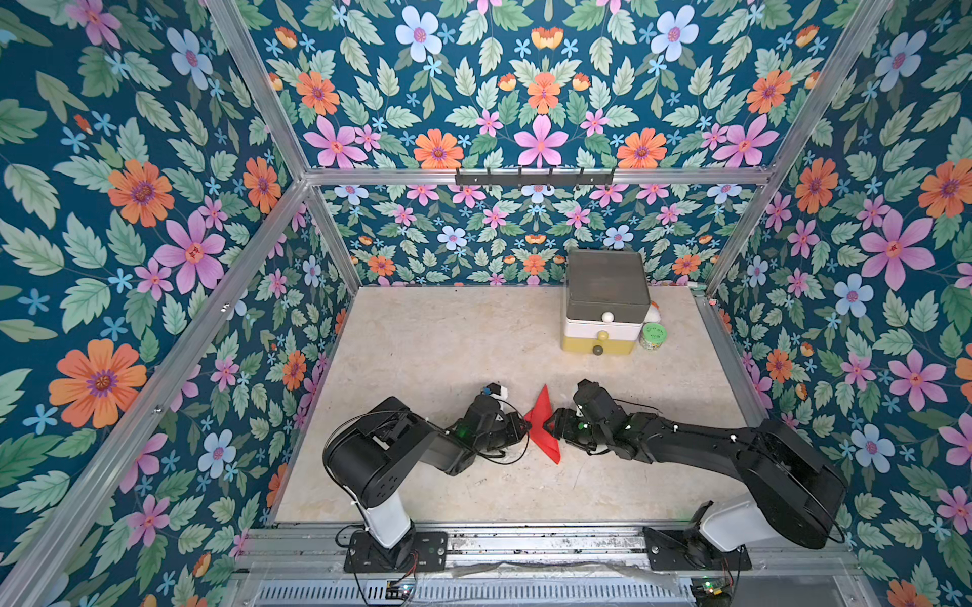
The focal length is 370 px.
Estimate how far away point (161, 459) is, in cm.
59.9
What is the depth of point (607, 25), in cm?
71.7
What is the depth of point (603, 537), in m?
0.77
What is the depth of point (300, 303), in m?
0.97
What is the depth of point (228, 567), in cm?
72.9
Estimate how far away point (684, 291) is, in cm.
123.2
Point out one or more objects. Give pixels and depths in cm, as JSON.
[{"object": "green lidded jar", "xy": [653, 335], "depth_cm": 104.5}, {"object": "white orange object behind cabinet", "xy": [654, 314], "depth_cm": 109.5}, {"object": "black hook rail", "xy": [488, 178], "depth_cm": 94.6}, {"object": "small three-drawer cabinet", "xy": [607, 298], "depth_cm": 91.8}]
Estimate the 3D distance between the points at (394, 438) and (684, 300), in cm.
100.0
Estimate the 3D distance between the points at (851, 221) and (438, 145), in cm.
91.0
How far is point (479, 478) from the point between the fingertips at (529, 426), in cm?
17.0
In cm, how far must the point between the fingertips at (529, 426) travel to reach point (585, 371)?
22.7
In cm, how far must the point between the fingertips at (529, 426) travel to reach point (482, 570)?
31.6
